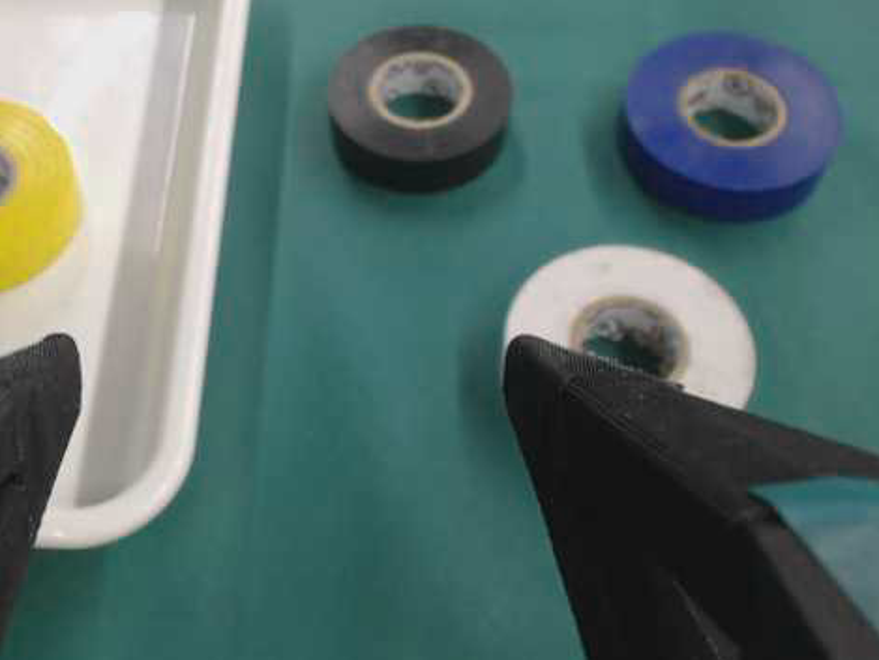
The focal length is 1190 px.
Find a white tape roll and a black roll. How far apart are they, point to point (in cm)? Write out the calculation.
White tape roll: pixel (641, 308), depth ≈ 38.5 cm
Black roll: pixel (400, 152), depth ≈ 42.3 cm
Gap in the image plane ≈ 9.3 cm
Depth gap = 42.3 - 38.5 = 3.8 cm
Distance = sqrt(gap in the image plane^2 + depth gap^2) = sqrt(9.3^2 + 3.8^2) = 10.0 cm
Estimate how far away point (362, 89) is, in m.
0.439
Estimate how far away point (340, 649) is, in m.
0.347
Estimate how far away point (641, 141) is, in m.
0.421
